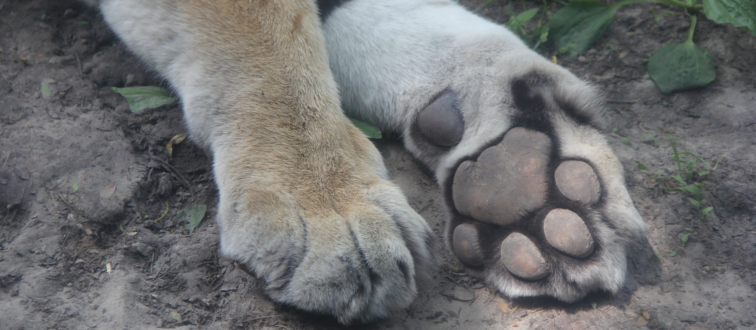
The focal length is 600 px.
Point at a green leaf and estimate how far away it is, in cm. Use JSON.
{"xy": [682, 67], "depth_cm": 49.2}
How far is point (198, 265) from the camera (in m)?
0.37
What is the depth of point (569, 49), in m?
0.55
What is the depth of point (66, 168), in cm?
40.7
